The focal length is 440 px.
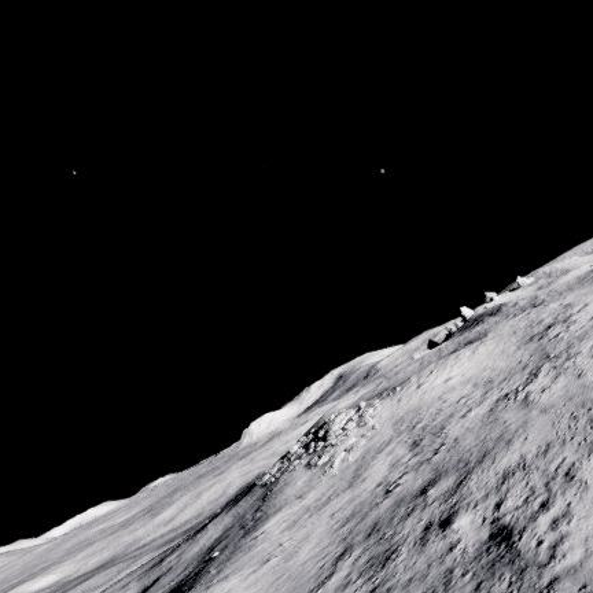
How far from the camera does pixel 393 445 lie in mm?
30042

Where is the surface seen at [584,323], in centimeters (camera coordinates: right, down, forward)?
(2199, 222, 3131)

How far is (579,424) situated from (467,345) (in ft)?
91.9

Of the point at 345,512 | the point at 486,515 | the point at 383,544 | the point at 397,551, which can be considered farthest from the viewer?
the point at 345,512

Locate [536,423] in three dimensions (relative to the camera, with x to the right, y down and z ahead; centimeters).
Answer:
(1236, 664, 2092)

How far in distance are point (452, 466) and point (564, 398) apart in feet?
22.8

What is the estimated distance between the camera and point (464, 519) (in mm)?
16767

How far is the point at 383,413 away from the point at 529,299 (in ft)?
115

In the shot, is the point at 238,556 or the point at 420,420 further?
the point at 420,420

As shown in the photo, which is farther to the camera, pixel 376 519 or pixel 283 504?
pixel 283 504

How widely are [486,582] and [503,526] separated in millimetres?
2780

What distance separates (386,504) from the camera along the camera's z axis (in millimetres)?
22378

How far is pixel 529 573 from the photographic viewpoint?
12.0 meters

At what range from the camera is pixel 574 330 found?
31.0 meters

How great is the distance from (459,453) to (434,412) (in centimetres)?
848

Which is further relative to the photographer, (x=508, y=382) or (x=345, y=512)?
(x=508, y=382)

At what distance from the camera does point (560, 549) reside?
12.2 metres

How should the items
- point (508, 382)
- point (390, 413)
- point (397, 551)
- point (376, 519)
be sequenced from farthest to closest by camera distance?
1. point (390, 413)
2. point (508, 382)
3. point (376, 519)
4. point (397, 551)

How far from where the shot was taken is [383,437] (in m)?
32.8

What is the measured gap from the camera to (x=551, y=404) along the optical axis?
71.9ft

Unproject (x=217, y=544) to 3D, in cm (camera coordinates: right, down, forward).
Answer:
(-623, 2032, 3471)

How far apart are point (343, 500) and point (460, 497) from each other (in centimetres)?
980

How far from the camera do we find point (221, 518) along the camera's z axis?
4295 centimetres
